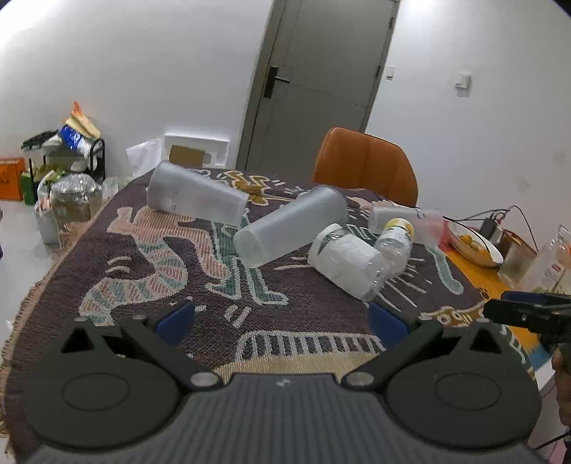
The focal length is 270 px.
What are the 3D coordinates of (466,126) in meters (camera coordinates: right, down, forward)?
(0.859, -0.524, 0.940)

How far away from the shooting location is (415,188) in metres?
0.968

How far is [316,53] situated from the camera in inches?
57.90

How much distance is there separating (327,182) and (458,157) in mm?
707

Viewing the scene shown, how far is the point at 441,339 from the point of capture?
7.8cm

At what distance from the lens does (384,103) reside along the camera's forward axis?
1590 millimetres

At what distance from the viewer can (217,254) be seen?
1.146 feet

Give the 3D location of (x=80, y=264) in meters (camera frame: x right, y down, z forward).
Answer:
(-0.248, 0.032, 0.256)

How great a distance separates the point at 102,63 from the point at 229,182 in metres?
1.630

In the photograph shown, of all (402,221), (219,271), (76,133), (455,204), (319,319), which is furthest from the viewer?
(76,133)

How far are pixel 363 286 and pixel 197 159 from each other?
1.639m

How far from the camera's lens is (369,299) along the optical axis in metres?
0.336

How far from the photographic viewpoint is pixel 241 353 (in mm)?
232

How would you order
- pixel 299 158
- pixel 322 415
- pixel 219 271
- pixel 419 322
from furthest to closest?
pixel 299 158
pixel 219 271
pixel 419 322
pixel 322 415

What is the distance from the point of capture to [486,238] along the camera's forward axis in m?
0.651

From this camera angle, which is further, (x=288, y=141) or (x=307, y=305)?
(x=288, y=141)

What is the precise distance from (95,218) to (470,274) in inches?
30.23

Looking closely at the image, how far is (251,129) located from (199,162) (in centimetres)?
41.9

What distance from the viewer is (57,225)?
0.992 meters

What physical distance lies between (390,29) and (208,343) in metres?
2.193

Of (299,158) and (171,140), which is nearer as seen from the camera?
(171,140)

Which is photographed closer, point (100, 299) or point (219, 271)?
point (100, 299)

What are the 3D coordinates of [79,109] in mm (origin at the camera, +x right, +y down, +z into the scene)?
(-1424, -904, 1280)
